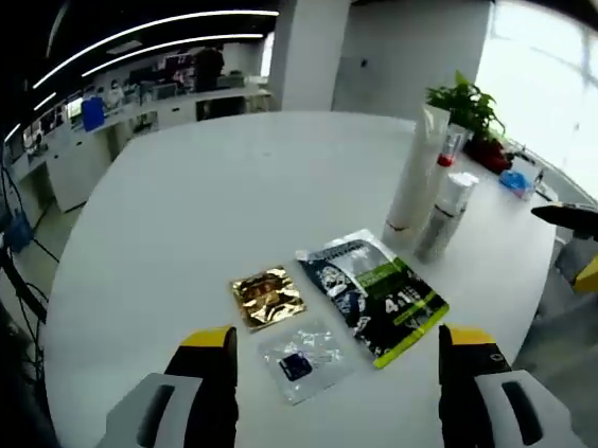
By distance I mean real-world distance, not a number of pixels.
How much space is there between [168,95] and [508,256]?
3.826m

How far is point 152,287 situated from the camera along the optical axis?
0.691ft

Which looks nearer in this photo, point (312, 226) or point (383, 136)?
point (312, 226)

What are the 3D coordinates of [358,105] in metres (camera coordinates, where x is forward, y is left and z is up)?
(2.878, -0.818, 1.751)

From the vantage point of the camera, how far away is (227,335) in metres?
0.096

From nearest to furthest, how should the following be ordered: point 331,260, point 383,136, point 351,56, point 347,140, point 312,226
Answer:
point 331,260, point 312,226, point 347,140, point 383,136, point 351,56

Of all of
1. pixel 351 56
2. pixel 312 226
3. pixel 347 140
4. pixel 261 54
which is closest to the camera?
pixel 312 226

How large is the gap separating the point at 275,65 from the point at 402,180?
2.887 metres

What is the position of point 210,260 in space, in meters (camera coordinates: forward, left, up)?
(0.251, 0.106, -0.041)

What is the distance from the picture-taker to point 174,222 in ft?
0.989

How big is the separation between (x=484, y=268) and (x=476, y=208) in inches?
8.69

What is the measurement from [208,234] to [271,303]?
13.7 centimetres

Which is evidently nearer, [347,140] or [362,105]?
[347,140]

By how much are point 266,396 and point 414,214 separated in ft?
0.811

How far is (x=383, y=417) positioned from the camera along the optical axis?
0.119m

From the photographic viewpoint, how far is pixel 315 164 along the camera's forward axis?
1.575 ft

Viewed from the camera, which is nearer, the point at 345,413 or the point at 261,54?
the point at 345,413

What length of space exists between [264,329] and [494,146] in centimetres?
109.2

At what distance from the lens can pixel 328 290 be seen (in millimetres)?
220

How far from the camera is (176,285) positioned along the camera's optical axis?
217 millimetres

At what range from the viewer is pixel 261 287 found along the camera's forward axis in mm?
224

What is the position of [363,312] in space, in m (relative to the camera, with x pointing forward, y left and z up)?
(0.198, -0.060, -0.086)

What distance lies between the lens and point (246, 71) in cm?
454.9
